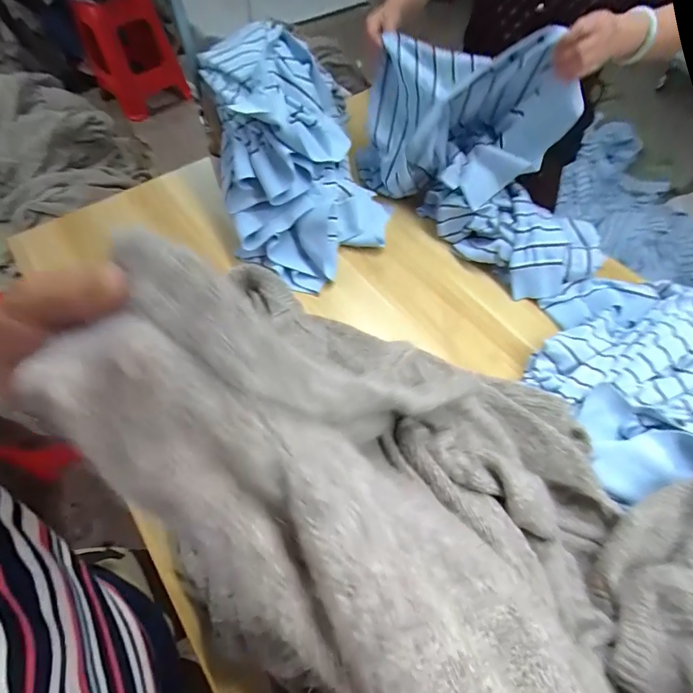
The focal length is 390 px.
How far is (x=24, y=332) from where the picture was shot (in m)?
0.17

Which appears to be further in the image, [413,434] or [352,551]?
[413,434]

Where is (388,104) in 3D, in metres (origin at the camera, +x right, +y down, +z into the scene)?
(0.088, -0.501, 0.814)

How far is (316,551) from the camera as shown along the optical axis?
0.15 meters

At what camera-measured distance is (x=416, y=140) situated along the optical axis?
2.567ft

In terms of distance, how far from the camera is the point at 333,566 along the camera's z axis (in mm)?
156

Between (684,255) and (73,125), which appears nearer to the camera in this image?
(684,255)

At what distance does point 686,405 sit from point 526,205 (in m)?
0.43

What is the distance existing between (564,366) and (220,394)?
0.65 meters

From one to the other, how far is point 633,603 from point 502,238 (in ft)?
1.93

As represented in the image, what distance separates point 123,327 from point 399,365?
0.978 feet

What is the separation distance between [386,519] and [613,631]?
454mm

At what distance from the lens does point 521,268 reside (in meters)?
0.75

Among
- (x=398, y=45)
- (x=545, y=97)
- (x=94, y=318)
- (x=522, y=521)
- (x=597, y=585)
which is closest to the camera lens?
(x=94, y=318)

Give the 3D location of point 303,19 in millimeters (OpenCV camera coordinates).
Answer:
(-239, -1826, 2195)

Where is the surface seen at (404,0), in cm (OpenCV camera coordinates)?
(11.4, -68.4, 77.7)

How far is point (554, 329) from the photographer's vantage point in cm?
70.8

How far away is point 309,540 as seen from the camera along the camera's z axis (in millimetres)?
155

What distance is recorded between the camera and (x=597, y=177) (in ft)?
5.82

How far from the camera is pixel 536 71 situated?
2.039 feet

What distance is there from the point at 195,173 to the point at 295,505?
979 mm

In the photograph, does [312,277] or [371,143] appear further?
[371,143]

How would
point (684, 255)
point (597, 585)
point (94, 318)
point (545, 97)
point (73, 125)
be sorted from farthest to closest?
point (73, 125), point (684, 255), point (545, 97), point (597, 585), point (94, 318)
